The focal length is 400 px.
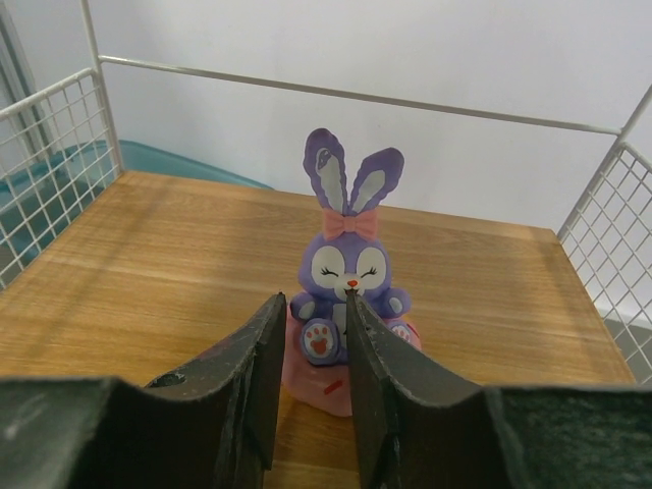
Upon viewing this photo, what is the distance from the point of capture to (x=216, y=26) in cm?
50.2

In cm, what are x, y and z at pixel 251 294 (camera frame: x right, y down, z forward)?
(-3.7, 2.3, 19.6)

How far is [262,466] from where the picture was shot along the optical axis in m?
0.09

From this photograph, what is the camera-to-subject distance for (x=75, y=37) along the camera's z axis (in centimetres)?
55.2

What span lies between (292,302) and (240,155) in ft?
1.65

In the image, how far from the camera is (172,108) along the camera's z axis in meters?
0.59

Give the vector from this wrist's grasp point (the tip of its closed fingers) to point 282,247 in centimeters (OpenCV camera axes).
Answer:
(-2.1, -2.1, 7.6)

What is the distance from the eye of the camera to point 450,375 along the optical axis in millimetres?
79

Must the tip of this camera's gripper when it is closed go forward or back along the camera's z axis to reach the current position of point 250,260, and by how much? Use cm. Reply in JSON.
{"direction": "forward", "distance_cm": 6.6}

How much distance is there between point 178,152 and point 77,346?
0.52 meters

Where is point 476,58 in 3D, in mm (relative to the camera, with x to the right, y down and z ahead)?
(175, -221, 461)

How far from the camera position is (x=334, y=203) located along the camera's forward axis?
149 millimetres

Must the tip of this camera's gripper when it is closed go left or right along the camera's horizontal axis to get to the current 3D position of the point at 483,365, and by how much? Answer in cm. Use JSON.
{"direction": "right", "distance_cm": 7.4}

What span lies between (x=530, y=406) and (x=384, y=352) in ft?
0.19

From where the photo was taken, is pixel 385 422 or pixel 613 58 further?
pixel 613 58

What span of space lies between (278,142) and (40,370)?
476mm

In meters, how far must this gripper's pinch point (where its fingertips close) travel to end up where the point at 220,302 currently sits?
0.06

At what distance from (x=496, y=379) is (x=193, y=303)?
14.1 cm

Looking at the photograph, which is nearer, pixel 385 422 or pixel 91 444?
pixel 91 444

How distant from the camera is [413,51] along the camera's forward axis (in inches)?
18.56

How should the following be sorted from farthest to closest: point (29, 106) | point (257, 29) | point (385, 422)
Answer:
point (257, 29) > point (29, 106) > point (385, 422)

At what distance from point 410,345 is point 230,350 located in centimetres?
4.2

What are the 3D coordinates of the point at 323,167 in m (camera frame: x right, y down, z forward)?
(-0.001, -0.029, 0.146)

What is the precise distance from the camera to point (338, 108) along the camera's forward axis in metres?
0.53

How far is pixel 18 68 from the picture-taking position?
1.930 feet

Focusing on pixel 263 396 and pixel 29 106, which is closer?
pixel 263 396

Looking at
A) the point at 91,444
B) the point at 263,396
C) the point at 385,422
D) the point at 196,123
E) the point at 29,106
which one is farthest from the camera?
the point at 196,123
